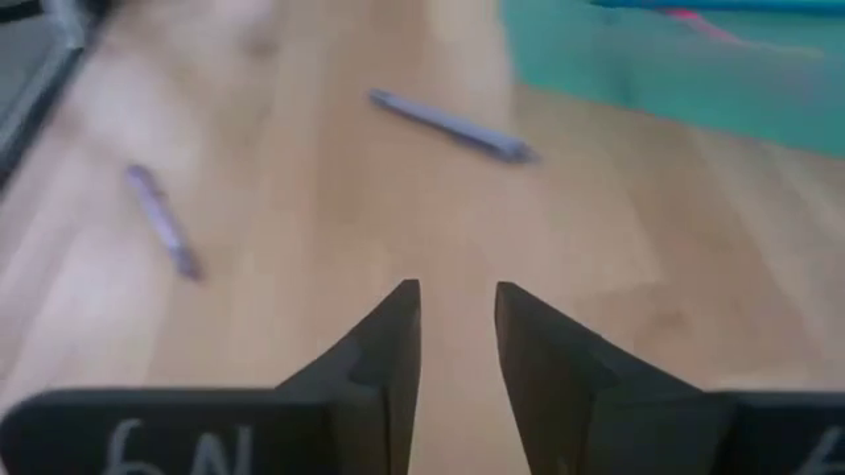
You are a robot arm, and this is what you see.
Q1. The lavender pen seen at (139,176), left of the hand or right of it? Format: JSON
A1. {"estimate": "left"}

